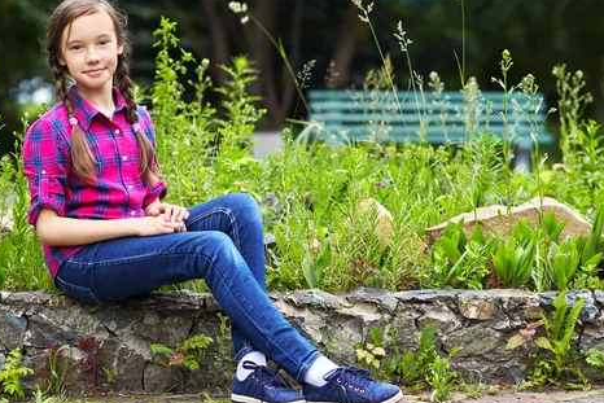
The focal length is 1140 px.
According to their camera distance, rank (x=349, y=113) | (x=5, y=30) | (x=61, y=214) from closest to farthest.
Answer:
1. (x=61, y=214)
2. (x=349, y=113)
3. (x=5, y=30)

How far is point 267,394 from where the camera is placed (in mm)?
4151

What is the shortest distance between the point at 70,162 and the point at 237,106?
1.65 m

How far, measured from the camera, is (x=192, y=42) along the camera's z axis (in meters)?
17.3

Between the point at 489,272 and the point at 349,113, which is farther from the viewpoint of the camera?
the point at 349,113

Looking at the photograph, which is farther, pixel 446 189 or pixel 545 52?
pixel 545 52

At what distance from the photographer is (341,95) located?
13168 mm

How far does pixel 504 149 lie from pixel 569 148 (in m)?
1.94

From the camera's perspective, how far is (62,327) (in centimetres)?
455

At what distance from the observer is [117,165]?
14.4 ft

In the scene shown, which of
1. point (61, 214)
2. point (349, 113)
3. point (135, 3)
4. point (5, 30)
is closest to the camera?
point (61, 214)

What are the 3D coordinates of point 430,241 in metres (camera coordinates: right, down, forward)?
(0.58, 0.18, 5.11)

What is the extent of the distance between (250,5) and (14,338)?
1282cm

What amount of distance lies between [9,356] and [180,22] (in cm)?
1304

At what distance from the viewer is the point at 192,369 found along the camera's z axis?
458cm

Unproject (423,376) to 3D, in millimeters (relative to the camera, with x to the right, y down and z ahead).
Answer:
(489, 707, 4595)

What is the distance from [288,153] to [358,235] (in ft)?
2.84

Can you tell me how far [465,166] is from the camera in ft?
18.7

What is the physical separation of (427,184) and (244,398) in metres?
1.93

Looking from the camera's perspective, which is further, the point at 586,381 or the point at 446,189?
the point at 446,189

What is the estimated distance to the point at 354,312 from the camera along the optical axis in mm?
4584

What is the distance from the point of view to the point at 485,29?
1897cm

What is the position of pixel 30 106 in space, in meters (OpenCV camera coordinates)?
(-6.13, -2.14, 25.72)
